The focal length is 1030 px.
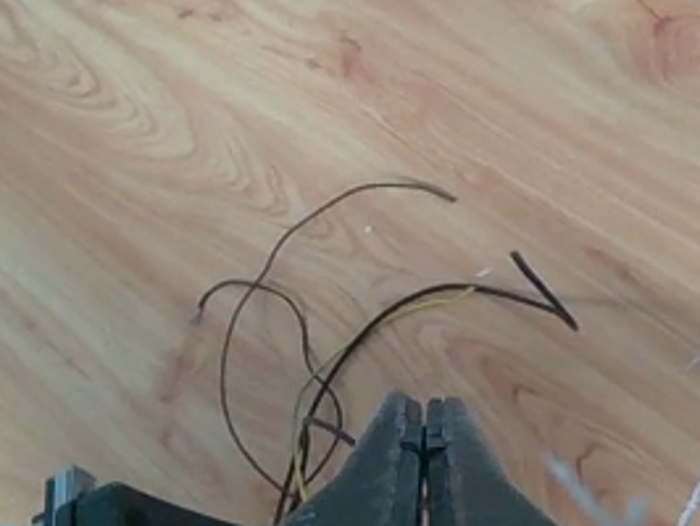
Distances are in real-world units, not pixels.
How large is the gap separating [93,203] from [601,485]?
317 millimetres

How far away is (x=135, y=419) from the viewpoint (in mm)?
512

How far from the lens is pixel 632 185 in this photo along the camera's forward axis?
442 millimetres

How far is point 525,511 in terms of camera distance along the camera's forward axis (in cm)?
9.8

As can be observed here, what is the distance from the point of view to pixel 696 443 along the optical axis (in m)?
0.395

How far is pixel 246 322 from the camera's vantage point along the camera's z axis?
0.504 meters

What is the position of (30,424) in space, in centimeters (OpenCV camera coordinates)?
(-16.4, 8.4, 53.9)

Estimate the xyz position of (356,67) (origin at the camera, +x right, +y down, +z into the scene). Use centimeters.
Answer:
(0.4, -10.0, 52.7)

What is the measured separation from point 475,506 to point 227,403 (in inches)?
15.88

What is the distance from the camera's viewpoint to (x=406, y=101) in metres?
0.507

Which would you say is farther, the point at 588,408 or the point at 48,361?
the point at 48,361

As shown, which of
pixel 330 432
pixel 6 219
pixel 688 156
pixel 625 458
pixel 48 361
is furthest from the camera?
pixel 6 219

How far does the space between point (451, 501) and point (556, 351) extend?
34.1cm

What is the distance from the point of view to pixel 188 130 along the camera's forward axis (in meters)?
0.560

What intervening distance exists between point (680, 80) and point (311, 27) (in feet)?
0.653

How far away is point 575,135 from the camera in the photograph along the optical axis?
46.2 centimetres

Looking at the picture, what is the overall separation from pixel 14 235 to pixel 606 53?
33.8 centimetres

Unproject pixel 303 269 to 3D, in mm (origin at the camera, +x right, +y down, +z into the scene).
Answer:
(-21, 3, 500)

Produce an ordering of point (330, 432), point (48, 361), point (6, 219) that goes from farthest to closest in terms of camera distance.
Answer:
1. point (6, 219)
2. point (48, 361)
3. point (330, 432)

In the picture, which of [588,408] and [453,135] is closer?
[588,408]

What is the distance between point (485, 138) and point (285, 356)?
140mm

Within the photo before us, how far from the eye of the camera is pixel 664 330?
1.362 ft

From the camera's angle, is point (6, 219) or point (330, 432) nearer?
point (330, 432)
